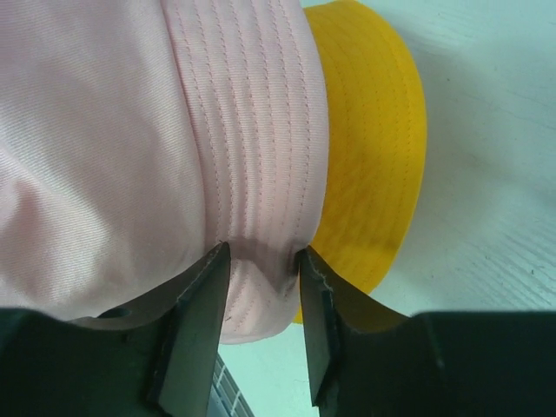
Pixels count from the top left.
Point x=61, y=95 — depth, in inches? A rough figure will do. 4 inches.
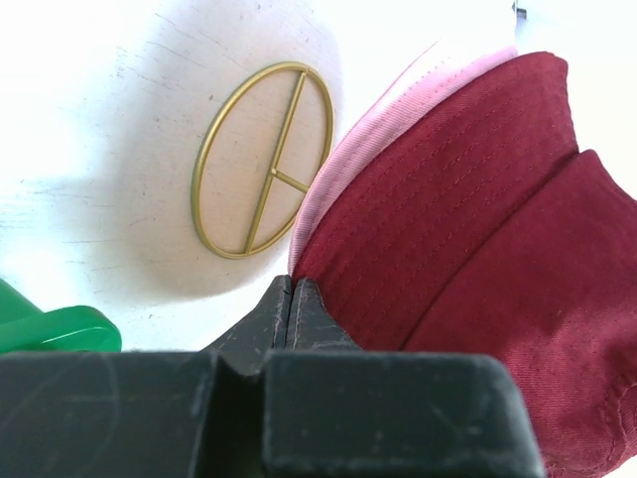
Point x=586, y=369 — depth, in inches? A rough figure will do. 5 inches.
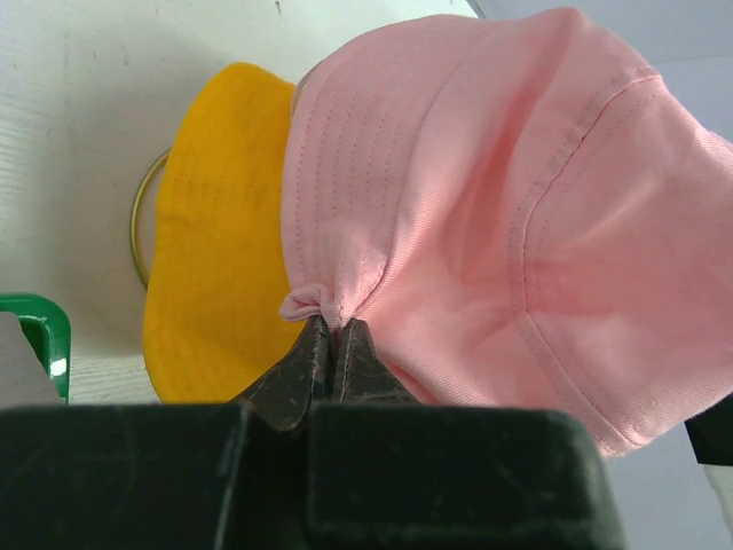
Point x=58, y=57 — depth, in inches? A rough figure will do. 10 inches.
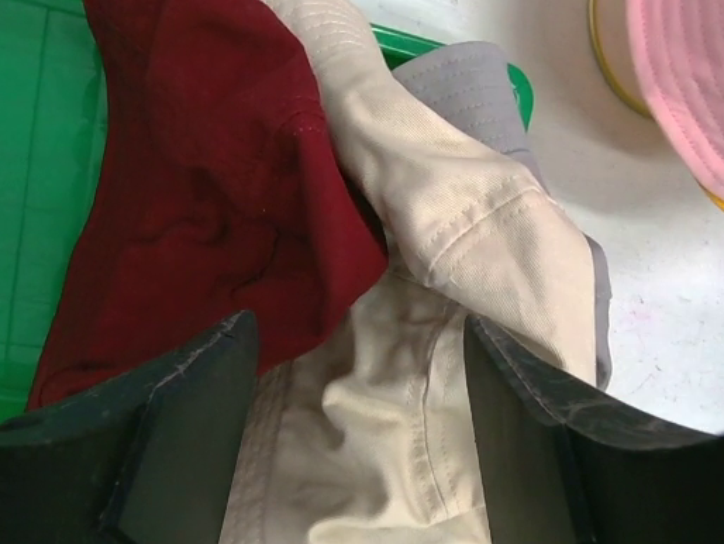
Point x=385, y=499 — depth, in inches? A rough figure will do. 8 inches.
